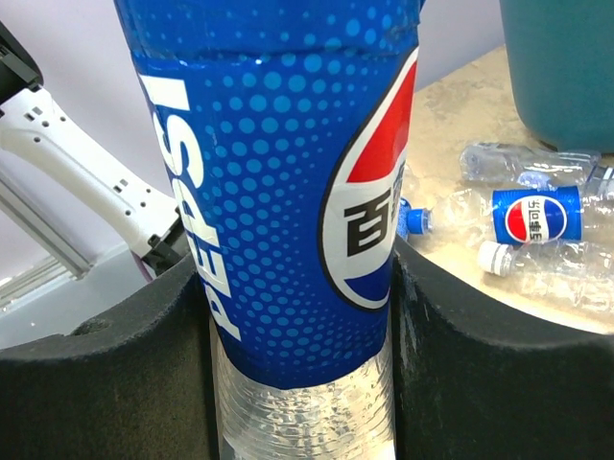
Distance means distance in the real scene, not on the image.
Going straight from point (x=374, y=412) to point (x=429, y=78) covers 80.8 centimetres.
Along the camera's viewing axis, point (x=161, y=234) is 46.7 centimetres out.
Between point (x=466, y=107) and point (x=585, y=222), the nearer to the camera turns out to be point (x=585, y=222).
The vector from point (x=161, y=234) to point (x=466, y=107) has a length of 54.6 centimetres.
